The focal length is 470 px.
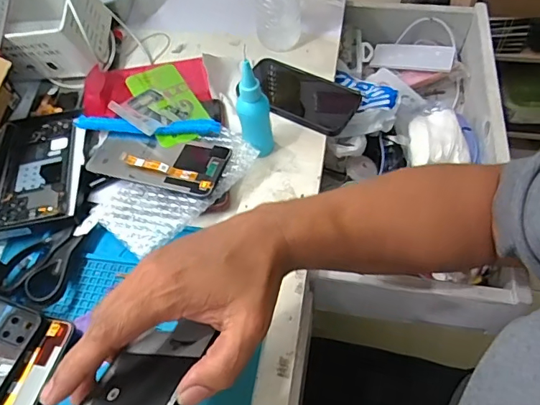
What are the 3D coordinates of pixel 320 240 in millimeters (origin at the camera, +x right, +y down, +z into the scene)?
(38, 29, 351)

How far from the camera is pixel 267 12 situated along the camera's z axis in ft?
1.984

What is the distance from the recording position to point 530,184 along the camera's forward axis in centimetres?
35.0

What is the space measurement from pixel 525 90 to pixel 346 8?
74.0 cm

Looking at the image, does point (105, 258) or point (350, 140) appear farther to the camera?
point (350, 140)

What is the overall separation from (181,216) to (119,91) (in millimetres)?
218

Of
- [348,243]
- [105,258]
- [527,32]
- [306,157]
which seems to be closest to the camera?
[348,243]

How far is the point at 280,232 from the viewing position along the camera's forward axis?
1.098ft

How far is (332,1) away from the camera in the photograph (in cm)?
69.1

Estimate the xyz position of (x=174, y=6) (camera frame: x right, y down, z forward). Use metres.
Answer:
(-0.156, -0.318, 0.764)

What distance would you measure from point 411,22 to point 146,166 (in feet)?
1.574

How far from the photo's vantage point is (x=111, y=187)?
1.705ft

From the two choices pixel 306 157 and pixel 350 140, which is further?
pixel 350 140

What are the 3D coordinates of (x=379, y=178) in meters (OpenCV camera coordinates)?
(0.092, -0.020, 0.394)

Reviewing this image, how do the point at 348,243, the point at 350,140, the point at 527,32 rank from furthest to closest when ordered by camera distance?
the point at 527,32 > the point at 350,140 > the point at 348,243

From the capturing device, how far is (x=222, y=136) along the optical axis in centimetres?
53.6

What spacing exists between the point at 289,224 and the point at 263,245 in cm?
3.0

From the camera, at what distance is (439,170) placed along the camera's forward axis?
40.8 centimetres

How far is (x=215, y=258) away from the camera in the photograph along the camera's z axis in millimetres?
312

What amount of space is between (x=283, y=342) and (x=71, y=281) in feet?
0.721

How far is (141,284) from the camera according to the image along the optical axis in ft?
0.962

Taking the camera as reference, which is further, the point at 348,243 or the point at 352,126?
the point at 352,126

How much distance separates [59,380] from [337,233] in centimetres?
20.7
